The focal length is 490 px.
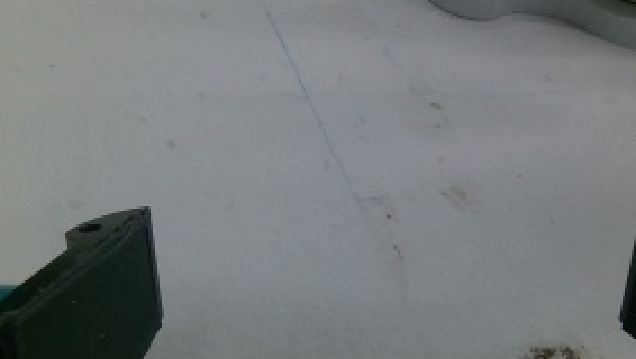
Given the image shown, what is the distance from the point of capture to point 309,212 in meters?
0.180

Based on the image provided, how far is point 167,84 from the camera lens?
0.212 m

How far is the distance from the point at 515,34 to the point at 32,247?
278mm

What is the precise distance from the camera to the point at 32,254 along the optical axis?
0.152m

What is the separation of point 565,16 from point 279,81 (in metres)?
0.213

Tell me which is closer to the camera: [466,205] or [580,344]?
[580,344]

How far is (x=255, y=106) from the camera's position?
8.39 inches

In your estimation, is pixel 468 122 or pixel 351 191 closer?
pixel 351 191

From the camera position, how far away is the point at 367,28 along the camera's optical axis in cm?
27.1

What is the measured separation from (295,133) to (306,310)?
0.264ft

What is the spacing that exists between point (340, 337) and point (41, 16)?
194 millimetres

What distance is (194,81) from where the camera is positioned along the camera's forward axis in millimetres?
216

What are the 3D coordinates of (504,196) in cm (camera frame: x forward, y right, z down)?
(20.3, 7.9, 0.7)

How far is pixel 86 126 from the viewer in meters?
0.189

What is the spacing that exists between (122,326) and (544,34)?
308 mm

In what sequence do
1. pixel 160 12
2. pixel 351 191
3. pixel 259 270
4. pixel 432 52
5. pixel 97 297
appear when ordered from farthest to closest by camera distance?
pixel 432 52 → pixel 160 12 → pixel 351 191 → pixel 259 270 → pixel 97 297

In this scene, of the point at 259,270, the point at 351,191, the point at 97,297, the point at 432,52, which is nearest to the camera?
the point at 97,297

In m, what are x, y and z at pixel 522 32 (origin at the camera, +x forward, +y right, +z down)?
(0.301, 0.127, -0.091)

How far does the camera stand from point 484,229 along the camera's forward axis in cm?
18.9

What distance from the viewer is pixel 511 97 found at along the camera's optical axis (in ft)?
0.828

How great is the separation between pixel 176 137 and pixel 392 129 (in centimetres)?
9.2

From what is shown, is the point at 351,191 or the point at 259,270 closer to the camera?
the point at 259,270

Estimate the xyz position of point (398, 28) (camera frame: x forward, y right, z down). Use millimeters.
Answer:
(277, 46, -85)
